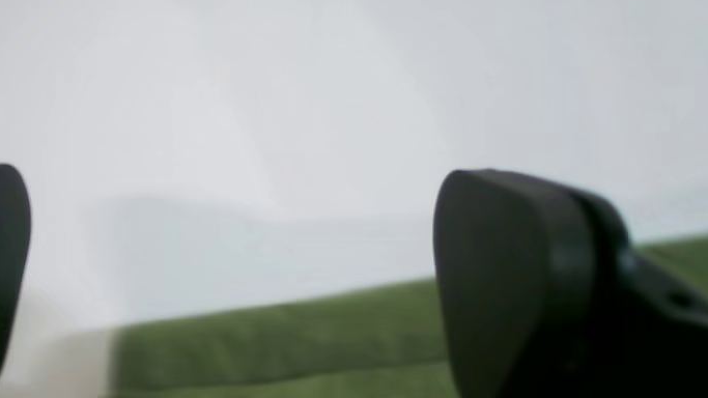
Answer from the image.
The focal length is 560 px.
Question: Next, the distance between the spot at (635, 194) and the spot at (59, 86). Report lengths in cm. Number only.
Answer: 25.0

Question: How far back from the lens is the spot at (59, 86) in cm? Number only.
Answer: 24.8

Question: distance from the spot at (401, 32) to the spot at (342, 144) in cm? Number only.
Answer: 5.9

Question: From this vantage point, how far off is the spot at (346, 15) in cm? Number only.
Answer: 26.5

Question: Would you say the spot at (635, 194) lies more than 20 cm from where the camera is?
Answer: yes

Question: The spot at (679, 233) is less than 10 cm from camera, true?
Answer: no

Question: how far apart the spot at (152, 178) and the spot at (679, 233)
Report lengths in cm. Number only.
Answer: 21.0

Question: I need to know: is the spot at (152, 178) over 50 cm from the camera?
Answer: no

